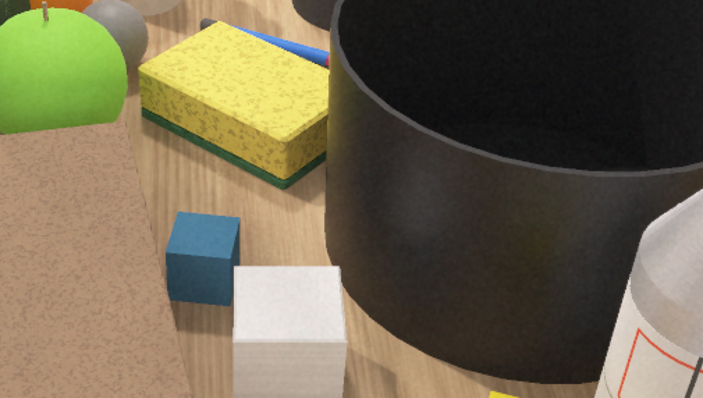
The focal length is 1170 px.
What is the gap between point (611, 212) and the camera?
0.447m

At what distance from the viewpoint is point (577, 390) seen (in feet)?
1.663

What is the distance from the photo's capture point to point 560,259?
18.19 inches

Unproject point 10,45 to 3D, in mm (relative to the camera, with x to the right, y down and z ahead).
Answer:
(-169, -76, 574)

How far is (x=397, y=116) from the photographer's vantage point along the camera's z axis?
458mm

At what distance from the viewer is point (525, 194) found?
445mm

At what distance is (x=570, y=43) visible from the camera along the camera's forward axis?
24.44 inches

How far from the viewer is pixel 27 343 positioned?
450mm

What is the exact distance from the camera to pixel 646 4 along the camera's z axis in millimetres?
591

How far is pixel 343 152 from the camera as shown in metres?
0.507
